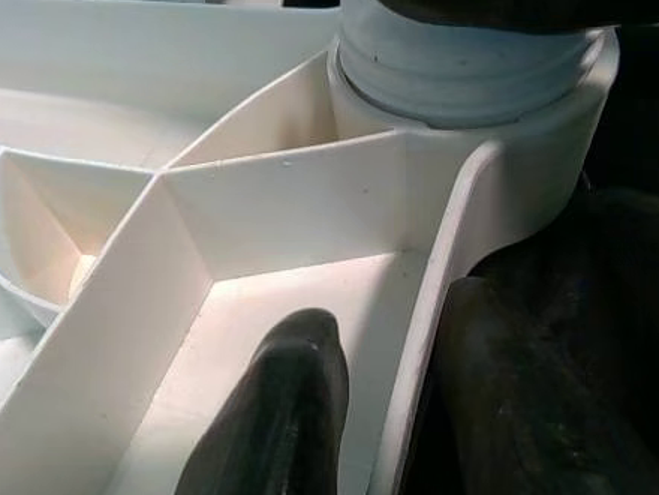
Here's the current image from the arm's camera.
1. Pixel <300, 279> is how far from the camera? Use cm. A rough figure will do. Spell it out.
fourteen centimetres
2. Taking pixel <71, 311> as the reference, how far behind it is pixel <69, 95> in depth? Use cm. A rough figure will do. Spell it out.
eight centimetres
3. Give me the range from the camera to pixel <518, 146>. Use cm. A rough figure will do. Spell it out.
eleven centimetres
